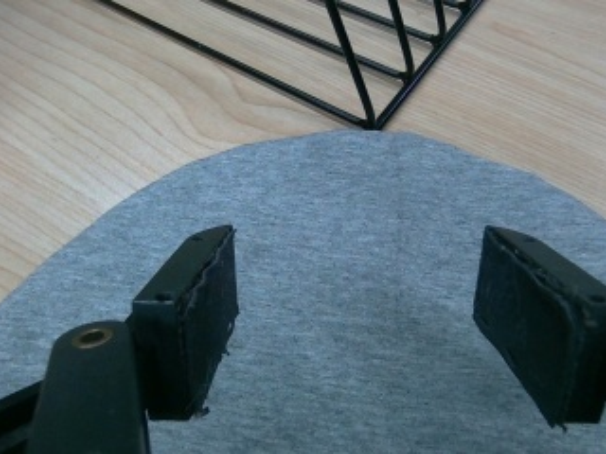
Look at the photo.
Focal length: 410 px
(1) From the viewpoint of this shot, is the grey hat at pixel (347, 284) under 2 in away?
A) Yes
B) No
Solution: B
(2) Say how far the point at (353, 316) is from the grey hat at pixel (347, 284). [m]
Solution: 0.011 m.
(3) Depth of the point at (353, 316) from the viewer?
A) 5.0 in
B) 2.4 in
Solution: A
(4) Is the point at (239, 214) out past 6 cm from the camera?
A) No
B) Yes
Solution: B
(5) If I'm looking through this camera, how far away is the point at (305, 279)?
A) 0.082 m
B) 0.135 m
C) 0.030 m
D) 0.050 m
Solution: B
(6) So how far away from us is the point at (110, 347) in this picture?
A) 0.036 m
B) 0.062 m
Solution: B
